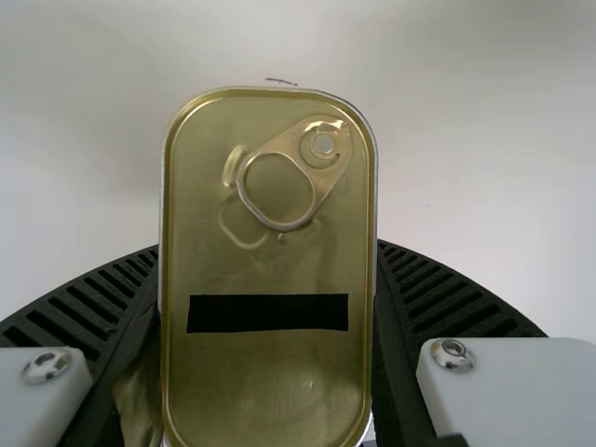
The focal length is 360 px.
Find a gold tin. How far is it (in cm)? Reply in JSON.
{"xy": [270, 172], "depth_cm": 9.4}
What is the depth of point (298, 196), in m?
0.094
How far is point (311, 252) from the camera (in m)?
0.095
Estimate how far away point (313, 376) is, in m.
0.094
